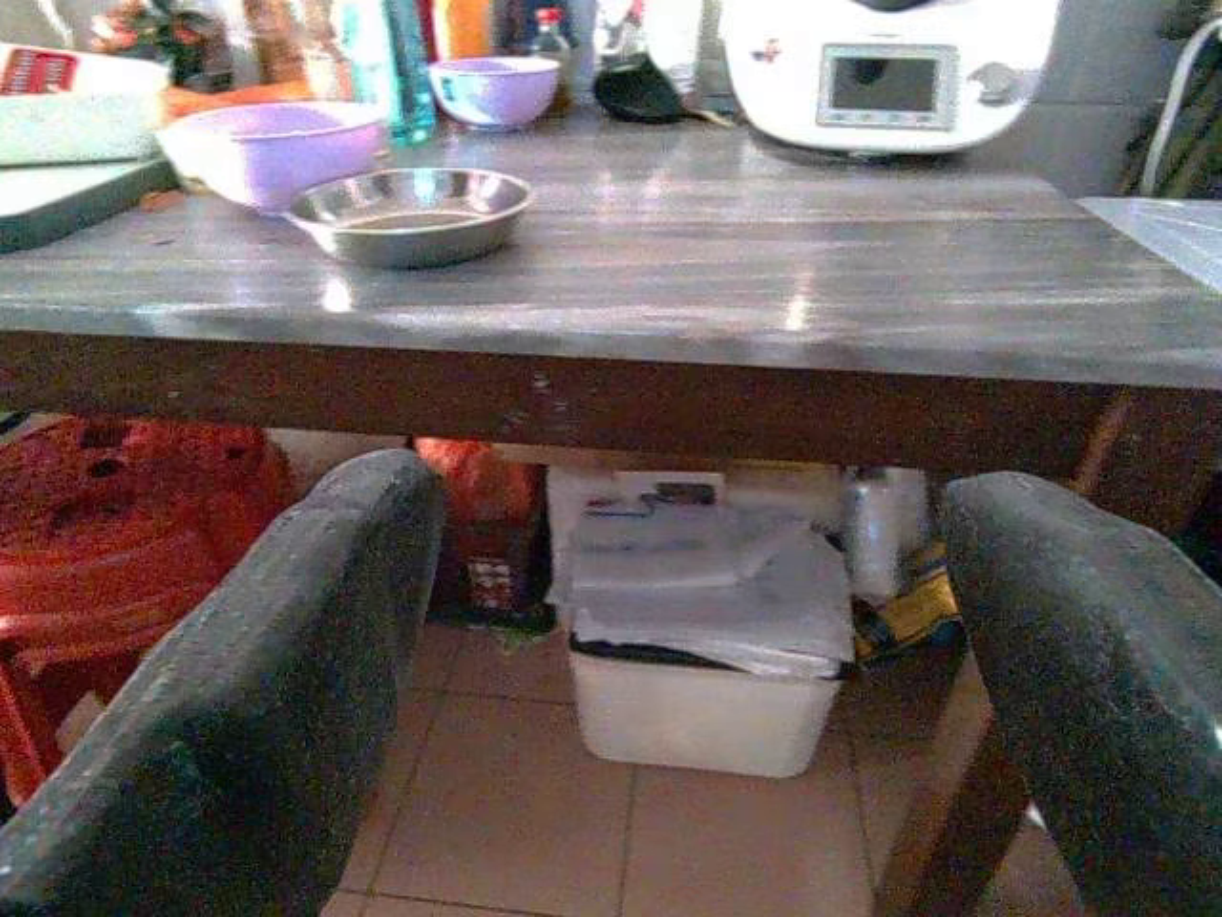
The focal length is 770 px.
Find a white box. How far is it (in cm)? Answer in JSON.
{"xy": [642, 711], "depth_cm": 92.5}
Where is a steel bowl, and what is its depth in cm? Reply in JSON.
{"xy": [375, 211], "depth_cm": 53.6}
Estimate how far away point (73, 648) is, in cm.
68.1
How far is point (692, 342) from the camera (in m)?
0.383
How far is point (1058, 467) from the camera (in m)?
0.415
